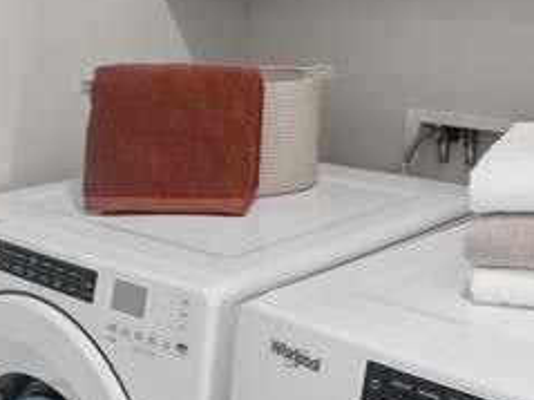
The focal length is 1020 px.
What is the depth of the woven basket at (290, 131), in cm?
187.0
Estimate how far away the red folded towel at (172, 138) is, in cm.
176.4
